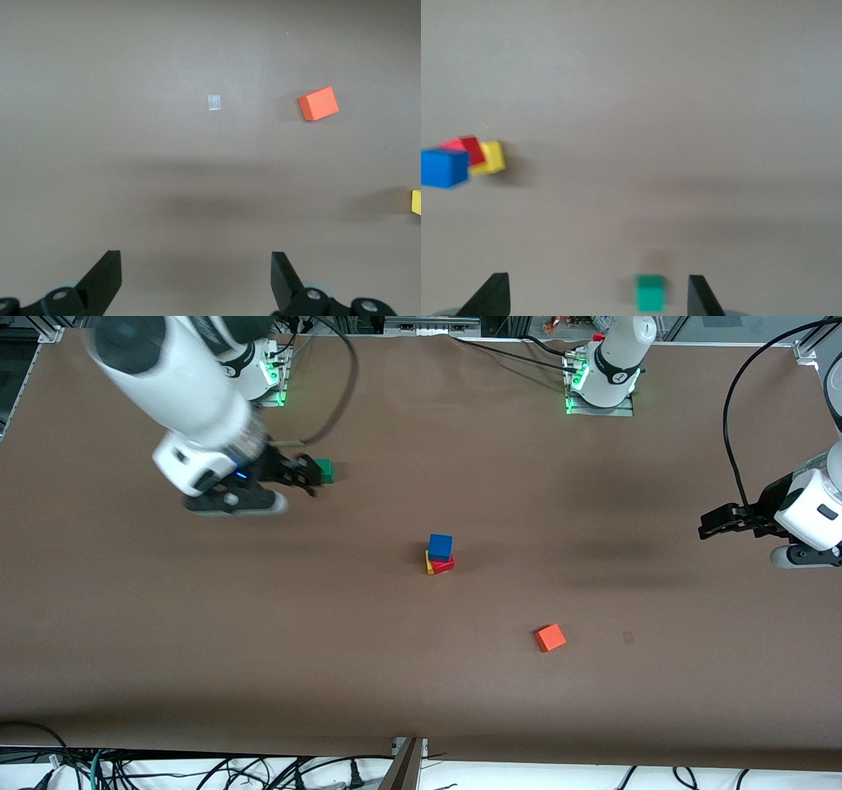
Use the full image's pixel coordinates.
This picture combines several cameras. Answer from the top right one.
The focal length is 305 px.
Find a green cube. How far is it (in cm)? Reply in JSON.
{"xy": [649, 292], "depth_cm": 53.4}
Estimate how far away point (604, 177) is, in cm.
55.6
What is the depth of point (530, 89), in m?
0.533
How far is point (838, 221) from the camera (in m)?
0.547
